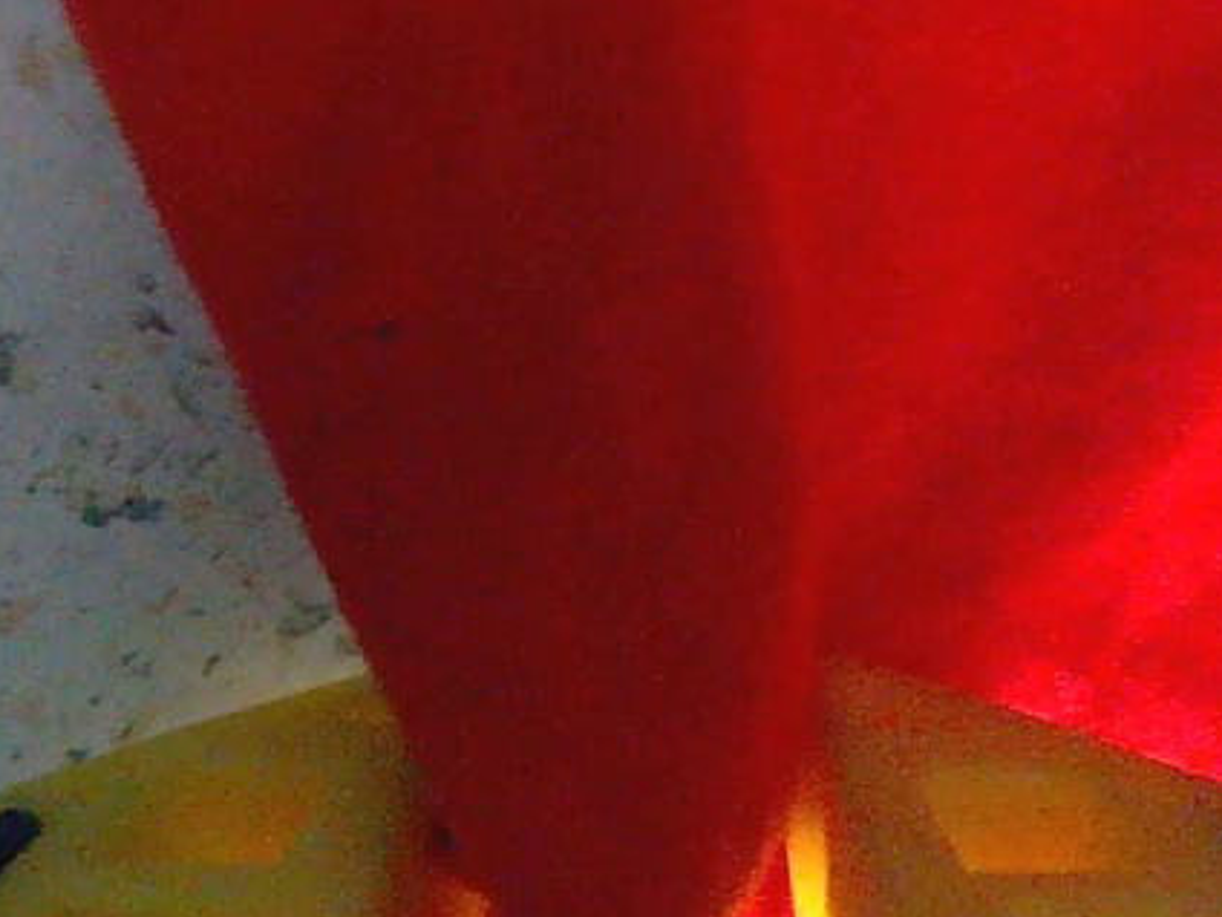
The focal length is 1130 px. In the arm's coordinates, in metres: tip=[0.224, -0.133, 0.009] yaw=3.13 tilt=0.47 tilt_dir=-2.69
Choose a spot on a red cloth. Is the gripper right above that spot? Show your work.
Red cloth: pixel (843, 131)
Spot straight below the gripper: (631, 707)
Offset right in the image: about 0.013 m
Offset up in the image: about 0.047 m
Image right, in the arm's axes = (cos(yaw), sin(yaw)) = (cos(3.13), sin(3.13)) = (-1.000, 0.012)
Image up, in the arm's axes = (-sin(yaw), cos(yaw)) = (-0.012, -1.000)
Move = offset right * image right + offset up * image up = 0.013 * (-1.000, 0.012) + 0.047 * (-0.012, -1.000) = (-0.014, -0.047) m
Goal = tip + move = (0.224, -0.133) + (-0.014, -0.047) = (0.210, -0.180) m
Distance to move = sqrt((-0.014)^2 + (-0.047)^2) = 0.049 m
Lined up (within 0.02 m)? 0.049 >= 0.02, so no
